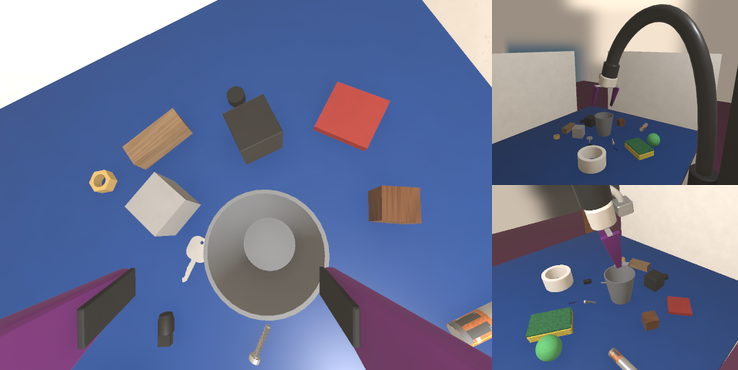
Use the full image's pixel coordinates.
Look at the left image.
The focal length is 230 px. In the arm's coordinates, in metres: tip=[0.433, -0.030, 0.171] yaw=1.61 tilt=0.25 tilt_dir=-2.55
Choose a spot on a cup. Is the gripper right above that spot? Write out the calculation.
Cup: at (265, 254)
Spot straight below the gripper: (255, 252)
Gap right in the picture ≈ 0.011 m
Gap up in the picture ≈ -0.002 m
Picture right, in the arm's axes = (cos(yaw), sin(yaw)) = (cos(1.61), sin(1.61)) = (-0.039, 0.999)
Picture up, in the arm's axes = (-sin(yaw), cos(yaw)) = (-0.999, -0.039)
Move = gap right × picture right + gap up × picture up = 0.011 × (-0.039, 0.999) + (-0.002) × (-0.999, -0.039) = (0.002, 0.011) m
Target = tip + move = (0.433, -0.030) + (0.002, 0.011) = (0.435, -0.019) m
Distance to move = √(0.002² + 0.011²) = 0.011 m
Lined up (within 0.02 m)? 0.011 < 0.02, so yes
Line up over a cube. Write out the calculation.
Cube: at (254, 129)
Spot straight below the gripper: (255, 252)
Gap right in the picture ≈ 0.005 m
Gap up in the picture ≈ 0.126 m
Picture right, in the arm's axes = (cos(yaw), sin(yaw)) = (cos(1.61), sin(1.61)) = (-0.039, 0.999)
Picture up, in the arm's axes = (-sin(yaw), cos(yaw)) = (-0.999, -0.039)
Move = gap right × picture right + gap up × picture up = 0.005 × (-0.039, 0.999) + 0.126 × (-0.999, -0.039) = (-0.126, 0.000) m
Target = tip + move = (0.433, -0.030) + (-0.126, 0.000) = (0.307, -0.030) m
Distance to move = √((-0.126)² + 0.000²) = 0.126 m
Already lined up (within 0.02 m)? 0.126 ≥ 0.02, so no
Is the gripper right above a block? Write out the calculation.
Block: at (162, 206)
Spot straight below the gripper: (255, 252)
Gap right in the picture ≈ -0.091 m
Gap up in the picture ≈ 0.049 m
Picture right, in the arm's axes = (cos(yaw), sin(yaw)) = (cos(1.61), sin(1.61)) = (-0.039, 0.999)
Picture up, in the arm's axes = (-sin(yaw), cos(yaw)) = (-0.999, -0.039)
Move = gap right × picture right + gap up × picture up = -0.091 × (-0.039, 0.999) + 0.049 × (-0.999, -0.039) = (-0.045, -0.093) m
Target = tip + move = (0.433, -0.030) + (-0.045, -0.093) = (0.388, -0.123) m
Distance to move = √((-0.045)² + (-0.093)²) = 0.103 m
Lined up (within 0.02 m)? 0.103 ≥ 0.02, so no
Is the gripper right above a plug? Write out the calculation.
Plug: at (166, 329)
Spot straight below the gripper: (255, 252)
Gap right in the picture ≈ -0.094 m
Gap up in the picture ≈ -0.077 m
Picture right, in the arm's axes = (cos(yaw), sin(yaw)) = (cos(1.61), sin(1.61)) = (-0.039, 0.999)
Picture up, in the arm's axes = (-sin(yaw), cos(yaw)) = (-0.999, -0.039)
Move = gap right × picture right + gap up × picture up = -0.094 × (-0.039, 0.999) + (-0.077) × (-0.999, -0.039) = (0.081, -0.091) m
Target = tip + move = (0.433, -0.030) + (0.081, -0.091) = (0.514, -0.121) m
Distance to move = √(0.081² + (-0.091)²) = 0.122 m
Lined up (within 0.02 m)? 0.122 ≥ 0.02, so no
